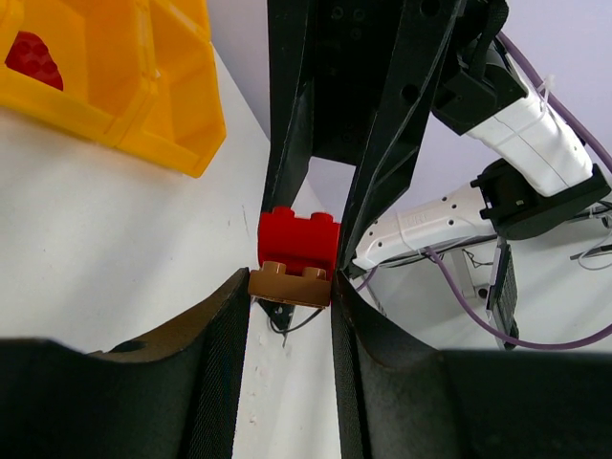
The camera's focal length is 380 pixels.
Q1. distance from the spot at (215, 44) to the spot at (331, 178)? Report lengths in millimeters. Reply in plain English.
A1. A straight line from the spot at (215, 44) to the spot at (331, 178) would be 358mm long.

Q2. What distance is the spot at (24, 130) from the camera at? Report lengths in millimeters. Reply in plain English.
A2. By my estimate, the spot at (24, 130) is 323mm from the camera.

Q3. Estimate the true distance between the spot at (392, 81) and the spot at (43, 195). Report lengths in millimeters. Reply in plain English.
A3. The spot at (392, 81) and the spot at (43, 195) sit about 313mm from each other.

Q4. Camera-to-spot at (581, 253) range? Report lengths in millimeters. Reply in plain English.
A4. By my estimate, the spot at (581, 253) is 894mm from the camera.

